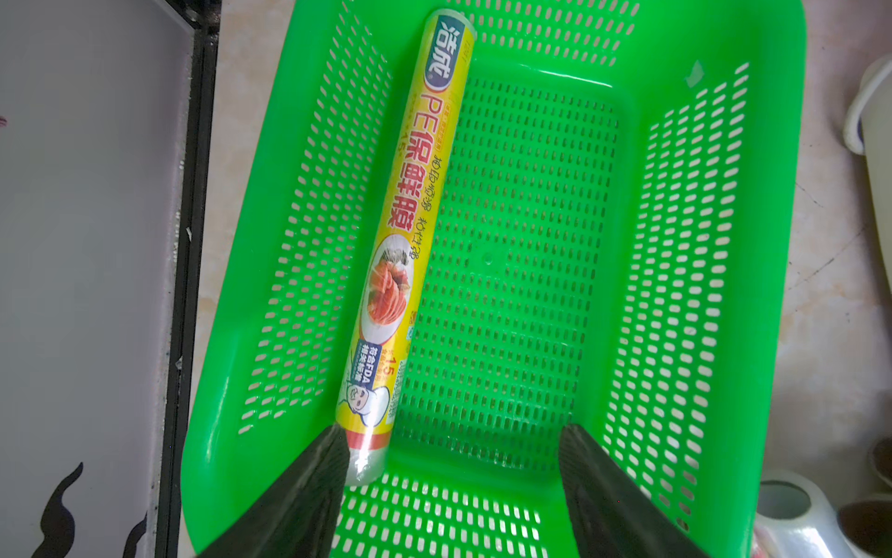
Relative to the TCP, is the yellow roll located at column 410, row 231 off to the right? No.
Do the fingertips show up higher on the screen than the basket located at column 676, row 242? No.
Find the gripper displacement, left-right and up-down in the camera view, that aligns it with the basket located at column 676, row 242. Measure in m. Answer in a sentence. Lining the jaws up with the basket located at column 676, row 242 requires a translation of 0.139 meters right and 0.015 meters up.
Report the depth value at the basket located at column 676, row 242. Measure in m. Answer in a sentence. Looking through the camera, the basket located at column 676, row 242 is about 0.191 meters away.
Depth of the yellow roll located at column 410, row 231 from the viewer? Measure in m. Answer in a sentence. From the viewpoint of this photo, the yellow roll located at column 410, row 231 is 0.207 meters away.
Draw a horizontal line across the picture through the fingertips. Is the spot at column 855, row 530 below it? Yes.
